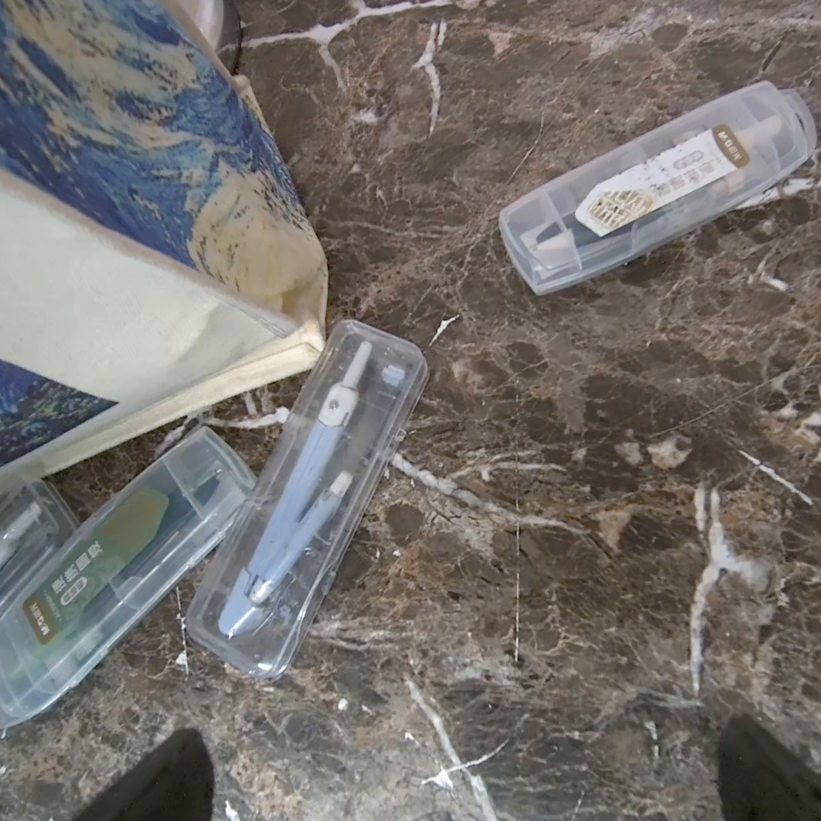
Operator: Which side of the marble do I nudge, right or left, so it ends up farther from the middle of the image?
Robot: Left.
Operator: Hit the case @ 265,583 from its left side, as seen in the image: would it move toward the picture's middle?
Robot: Yes.
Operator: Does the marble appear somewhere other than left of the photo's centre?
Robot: Yes.
